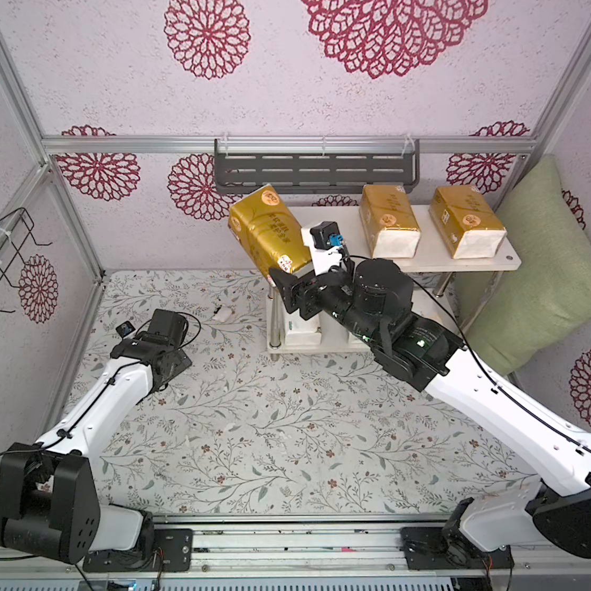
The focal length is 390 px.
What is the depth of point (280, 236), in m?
0.610
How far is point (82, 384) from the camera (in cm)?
98.9
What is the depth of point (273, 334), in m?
0.950
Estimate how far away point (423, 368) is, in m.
0.470
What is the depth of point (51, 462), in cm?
44.5
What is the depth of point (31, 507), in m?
0.441
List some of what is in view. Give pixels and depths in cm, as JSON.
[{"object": "gold tissue pack", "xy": [469, 227], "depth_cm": 72.2}, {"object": "green pillow", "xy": [563, 278], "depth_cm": 74.1}, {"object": "metal base rail", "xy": [344, 553], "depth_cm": 76.6}]
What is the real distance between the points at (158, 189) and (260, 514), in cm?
83.7
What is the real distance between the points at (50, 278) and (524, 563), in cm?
122.5
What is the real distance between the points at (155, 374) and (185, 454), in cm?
35.0
